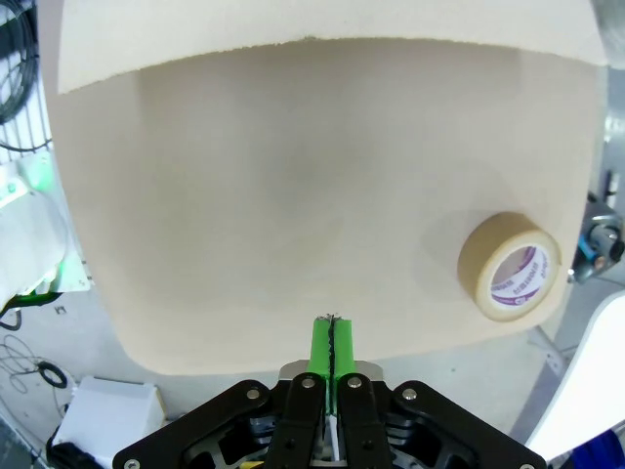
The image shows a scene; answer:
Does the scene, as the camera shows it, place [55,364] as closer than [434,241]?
No

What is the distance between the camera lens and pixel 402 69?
11.09 inches

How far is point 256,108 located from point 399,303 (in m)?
0.26

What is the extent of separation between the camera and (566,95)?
11.47 inches

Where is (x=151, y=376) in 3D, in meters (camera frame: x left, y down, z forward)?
(0.881, 0.728, 1.703)

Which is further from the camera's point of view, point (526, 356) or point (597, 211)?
point (526, 356)

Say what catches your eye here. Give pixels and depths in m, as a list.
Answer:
- tape roll (510, 267): 0.343 m

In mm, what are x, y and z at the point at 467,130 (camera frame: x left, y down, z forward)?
(-148, -108, 309)

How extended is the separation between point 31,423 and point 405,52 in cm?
343.2

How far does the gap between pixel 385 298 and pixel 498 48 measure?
29.1cm

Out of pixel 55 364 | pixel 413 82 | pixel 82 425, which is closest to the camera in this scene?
pixel 413 82

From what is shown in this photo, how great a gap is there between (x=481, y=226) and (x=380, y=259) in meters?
0.12

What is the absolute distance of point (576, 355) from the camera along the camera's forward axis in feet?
1.71

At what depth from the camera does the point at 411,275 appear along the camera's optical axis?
1.235ft

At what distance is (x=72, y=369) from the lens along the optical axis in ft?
5.47

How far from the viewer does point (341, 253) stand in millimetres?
359

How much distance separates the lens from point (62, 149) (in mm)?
285

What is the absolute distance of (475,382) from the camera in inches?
72.46
